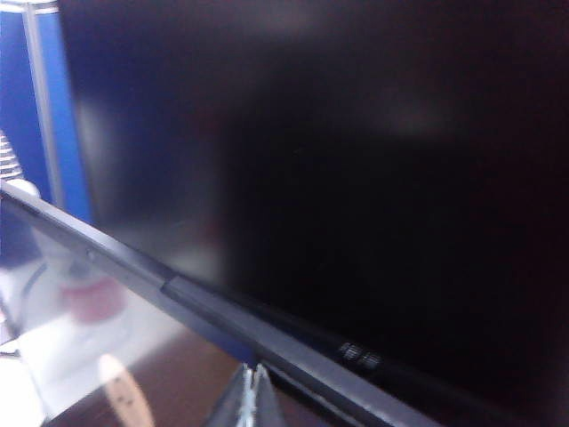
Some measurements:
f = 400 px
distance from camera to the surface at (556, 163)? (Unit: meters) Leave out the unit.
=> 0.175
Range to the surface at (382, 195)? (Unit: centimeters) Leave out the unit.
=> 22.6
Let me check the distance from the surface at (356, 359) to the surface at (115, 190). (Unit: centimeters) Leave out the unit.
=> 27.1
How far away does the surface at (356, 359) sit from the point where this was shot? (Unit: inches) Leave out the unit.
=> 10.5
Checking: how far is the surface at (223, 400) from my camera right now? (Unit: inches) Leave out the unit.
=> 3.3
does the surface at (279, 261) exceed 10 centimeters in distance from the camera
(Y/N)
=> Y
